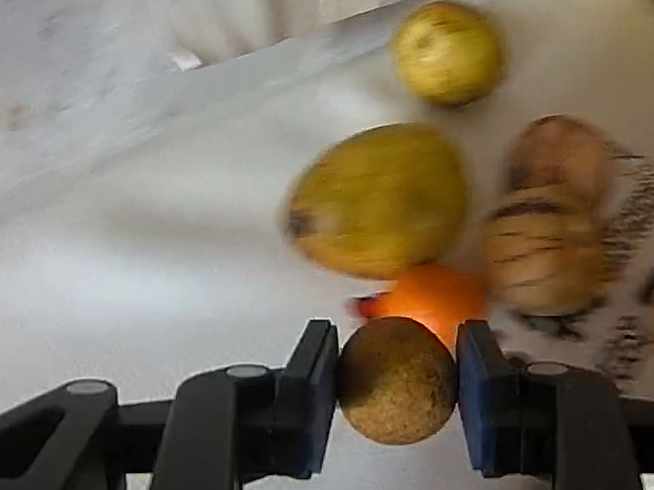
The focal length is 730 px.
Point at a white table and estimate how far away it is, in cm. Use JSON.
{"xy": [75, 268], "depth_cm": 23.3}
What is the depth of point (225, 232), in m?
0.27
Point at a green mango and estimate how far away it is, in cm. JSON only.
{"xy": [377, 199], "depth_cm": 23.6}
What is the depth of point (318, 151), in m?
0.32
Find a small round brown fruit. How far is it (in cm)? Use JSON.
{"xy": [396, 381], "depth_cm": 13.6}
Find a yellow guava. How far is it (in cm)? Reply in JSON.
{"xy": [448, 52], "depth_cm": 34.0}
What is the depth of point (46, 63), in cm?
23.5
